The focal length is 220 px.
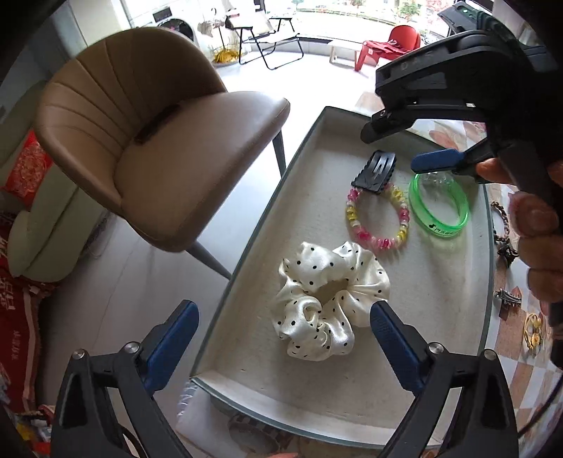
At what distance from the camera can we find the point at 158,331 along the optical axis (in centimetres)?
7.7

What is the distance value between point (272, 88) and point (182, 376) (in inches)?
67.75

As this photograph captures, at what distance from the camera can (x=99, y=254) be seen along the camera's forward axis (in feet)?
2.830

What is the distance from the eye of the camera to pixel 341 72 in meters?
1.309

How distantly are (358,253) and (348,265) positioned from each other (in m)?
0.021

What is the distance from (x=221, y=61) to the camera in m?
1.547

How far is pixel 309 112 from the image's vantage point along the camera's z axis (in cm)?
110.4

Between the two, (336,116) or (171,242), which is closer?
(336,116)

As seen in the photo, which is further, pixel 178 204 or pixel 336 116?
pixel 178 204

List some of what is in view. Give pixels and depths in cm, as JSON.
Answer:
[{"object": "tan chair", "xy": [151, 148], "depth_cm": 45.0}]

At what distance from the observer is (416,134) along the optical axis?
0.625ft

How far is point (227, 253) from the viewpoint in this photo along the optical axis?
815mm

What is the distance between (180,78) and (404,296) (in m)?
0.750

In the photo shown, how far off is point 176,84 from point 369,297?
2.424 ft

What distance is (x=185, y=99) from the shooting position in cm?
52.7

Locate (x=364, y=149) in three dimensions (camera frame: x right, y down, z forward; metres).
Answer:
(0.092, -0.104, 0.221)

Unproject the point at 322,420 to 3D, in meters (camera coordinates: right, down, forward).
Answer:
(0.030, 0.140, 0.125)

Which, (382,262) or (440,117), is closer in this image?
(440,117)
